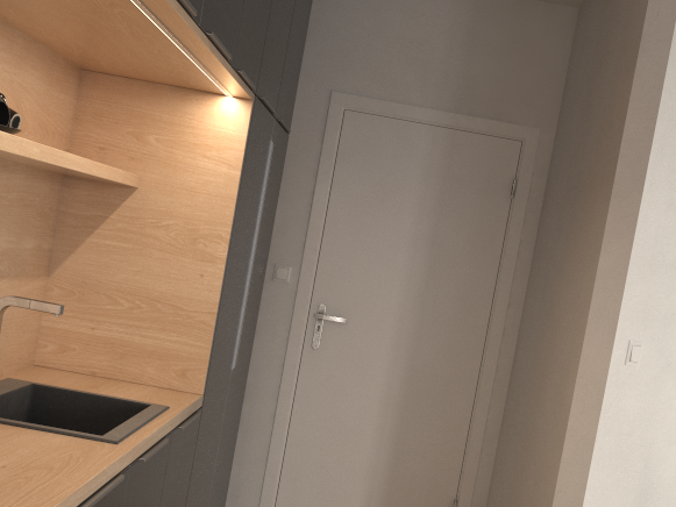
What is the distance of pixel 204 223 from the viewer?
140 inches

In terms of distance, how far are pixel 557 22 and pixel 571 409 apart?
2180 millimetres

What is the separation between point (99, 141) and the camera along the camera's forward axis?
11.8 ft

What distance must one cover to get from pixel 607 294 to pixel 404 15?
207 centimetres

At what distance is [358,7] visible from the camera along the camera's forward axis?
15.7ft

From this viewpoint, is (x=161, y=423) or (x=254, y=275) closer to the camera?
(x=161, y=423)

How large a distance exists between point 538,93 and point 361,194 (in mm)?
931

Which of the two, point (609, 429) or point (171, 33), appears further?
point (609, 429)

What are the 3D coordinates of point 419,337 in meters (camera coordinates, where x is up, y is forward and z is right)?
(-0.39, 4.75, 0.38)

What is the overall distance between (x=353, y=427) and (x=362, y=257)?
0.79 meters

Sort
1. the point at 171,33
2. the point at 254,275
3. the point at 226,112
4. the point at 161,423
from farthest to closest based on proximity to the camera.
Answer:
1. the point at 254,275
2. the point at 226,112
3. the point at 161,423
4. the point at 171,33

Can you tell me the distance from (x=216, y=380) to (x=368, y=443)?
3.87ft

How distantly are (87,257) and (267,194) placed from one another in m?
0.98

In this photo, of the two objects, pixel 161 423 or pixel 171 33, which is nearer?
pixel 171 33

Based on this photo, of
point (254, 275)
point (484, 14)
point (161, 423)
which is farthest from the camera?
point (484, 14)

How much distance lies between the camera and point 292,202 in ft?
15.7

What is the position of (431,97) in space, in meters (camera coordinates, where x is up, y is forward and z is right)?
(0.71, 4.76, 0.43)

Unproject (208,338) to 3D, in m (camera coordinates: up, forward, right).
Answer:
(-0.30, 3.56, -0.44)

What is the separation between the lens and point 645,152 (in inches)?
124

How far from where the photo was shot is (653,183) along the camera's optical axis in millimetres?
3160

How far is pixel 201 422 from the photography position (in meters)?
3.64

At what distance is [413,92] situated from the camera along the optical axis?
4759 mm

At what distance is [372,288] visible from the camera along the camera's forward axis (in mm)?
4764
